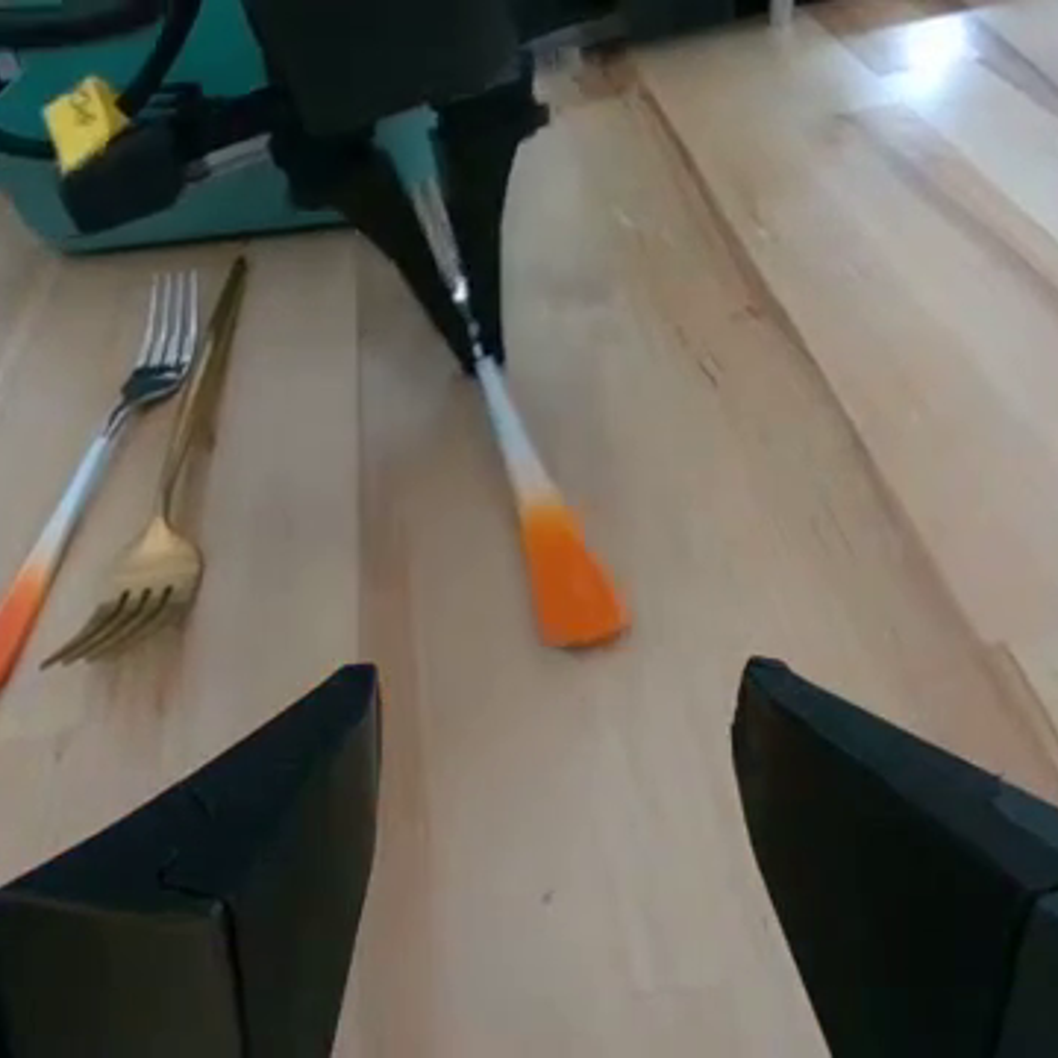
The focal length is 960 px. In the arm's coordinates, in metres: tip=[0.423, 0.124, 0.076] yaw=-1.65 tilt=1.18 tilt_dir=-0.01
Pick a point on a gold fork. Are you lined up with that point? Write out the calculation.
Gold fork: at (154, 574)
Going straight down, the gripper lands at: (620, 994)
Gap right in the image ≈ -0.113 m
Gap up in the image ≈ 0.115 m
Image right, in the arm's axes = (cos(yaw), sin(yaw)) = (cos(-1.65), sin(-1.65)) = (-0.079, -0.997)
Image up, in the arm's axes = (-sin(yaw), cos(yaw)) = (0.997, -0.079)
Move = gap right × image right + gap up × image up = -0.113 × (-0.079, -0.997) + 0.115 × (0.997, -0.079) = (0.124, 0.104) m
New position = tip + move = (0.423, 0.124) + (0.124, 0.104) = (0.547, 0.228) m
Length of the move = √(0.124² + 0.104²) = 0.162 m
Lined up (within 0.02 m)? 0.162 ≥ 0.02, so no
